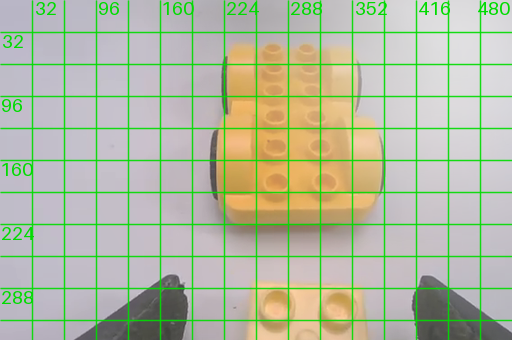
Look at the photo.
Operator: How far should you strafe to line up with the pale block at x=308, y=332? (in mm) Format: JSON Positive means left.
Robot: {"left_mm": -3}
